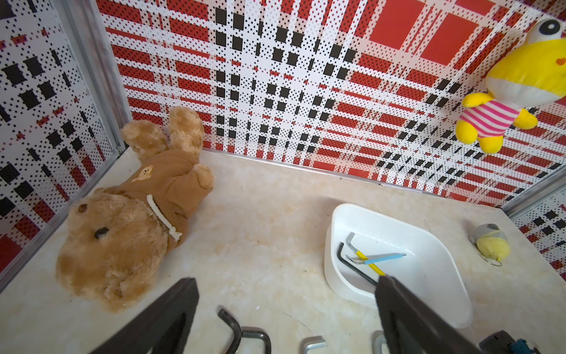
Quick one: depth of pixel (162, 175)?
Roughly 30.4 centimeters.
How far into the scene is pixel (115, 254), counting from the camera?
Roughly 23.2 centimeters.
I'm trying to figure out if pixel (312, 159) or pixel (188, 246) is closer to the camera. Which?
Pixel (188, 246).
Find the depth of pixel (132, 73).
Roughly 41.9 centimeters.
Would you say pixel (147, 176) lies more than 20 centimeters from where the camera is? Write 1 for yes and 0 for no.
1
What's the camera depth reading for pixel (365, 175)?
Roughly 64.8 centimeters.
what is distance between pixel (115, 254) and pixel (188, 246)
Roughly 11.9 centimeters.
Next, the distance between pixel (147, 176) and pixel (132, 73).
Roughly 25.6 centimeters.
